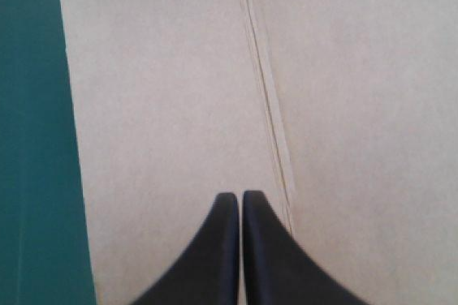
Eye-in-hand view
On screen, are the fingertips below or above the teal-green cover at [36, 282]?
above
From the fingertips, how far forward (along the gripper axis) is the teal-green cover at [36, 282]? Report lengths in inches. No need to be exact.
roughly 3 inches
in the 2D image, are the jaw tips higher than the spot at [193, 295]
yes
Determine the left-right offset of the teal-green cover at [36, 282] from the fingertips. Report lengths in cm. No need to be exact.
12 centimeters left
